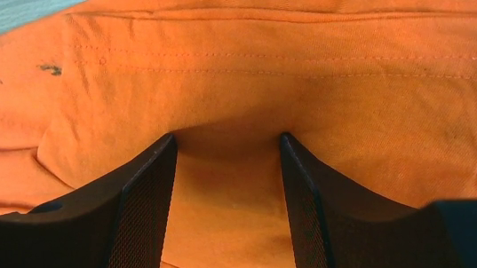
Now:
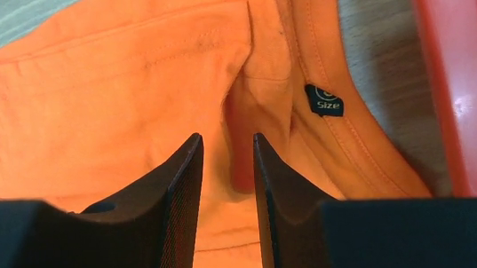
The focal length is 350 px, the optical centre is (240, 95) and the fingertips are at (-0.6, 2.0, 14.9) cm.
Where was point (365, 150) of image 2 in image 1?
out of view
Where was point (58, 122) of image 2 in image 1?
[171, 110]
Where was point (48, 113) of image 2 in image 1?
[159, 95]
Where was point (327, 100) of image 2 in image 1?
out of view
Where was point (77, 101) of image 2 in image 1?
[206, 91]
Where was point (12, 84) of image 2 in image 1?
[118, 47]
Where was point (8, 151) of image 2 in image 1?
[92, 131]
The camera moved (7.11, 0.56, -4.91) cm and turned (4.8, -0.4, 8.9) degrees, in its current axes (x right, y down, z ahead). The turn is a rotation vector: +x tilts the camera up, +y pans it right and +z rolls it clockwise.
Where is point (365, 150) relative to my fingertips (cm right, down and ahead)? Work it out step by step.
Match in image 1: out of view, so can't triangulate
Depth by eye ≈ 17.5 cm
Right of the camera = (x − centre x) × depth ÷ focal length = (365 − 240) × 17.5 ÷ 350 = 6.2 cm
Down from the camera = (y − centre y) × depth ÷ focal length = (150 − 95) × 17.5 ÷ 350 = 2.8 cm
From the fingertips = (right, down, depth) − fingertips = (6.2, 2.8, 17.5) − (-0.6, 2.0, 14.9) = (6.8, 0.8, 2.6) cm
Is that point where the fingertips would close? no
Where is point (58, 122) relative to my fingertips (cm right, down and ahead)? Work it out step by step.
Match in image 1: (171, 110)
Lens distortion: small
Corrected for the turn = (171, 110) rotated by (-4.8, 0.4, -8.9) degrees = (178, 150)
Parallax in x = 178 − 58 = 120 px
Pixels from centre = 178 − 240 = -62 px
Depth = (focal length × move right − pixels from centre × move ahead) ÷ parallax = (350 × 7.11 − (-62) × (-4.91)) ÷ 120 = (2488.5 − 304.42) ÷ 120 = 2184.08 ÷ 120 = 18.2 cm
Right of the camera = (x − centre x) × depth ÷ focal length = (58 − 240) × 18.2 ÷ 350 = -9.5 cm
Down from the camera = (y − centre y) × depth ÷ focal length = (122 − 95) × 18.2 ÷ 350 = 1.4 cm
From the fingertips = (right, down, depth) − fingertips = (-9.5, 1.4, 18.2) − (-0.6, 2.0, 14.9) = (-8.9, -0.6, 3.3) cm
Is that point where the fingertips would close? no
